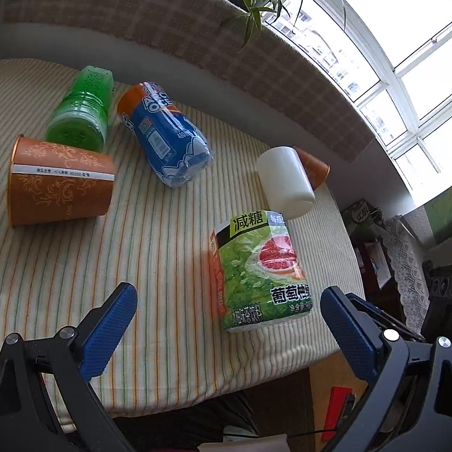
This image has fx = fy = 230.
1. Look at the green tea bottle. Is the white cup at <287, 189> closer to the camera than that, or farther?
farther
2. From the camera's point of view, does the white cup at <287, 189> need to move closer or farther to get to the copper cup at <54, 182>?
closer
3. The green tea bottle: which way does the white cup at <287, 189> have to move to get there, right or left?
left
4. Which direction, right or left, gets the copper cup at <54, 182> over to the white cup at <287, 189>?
right
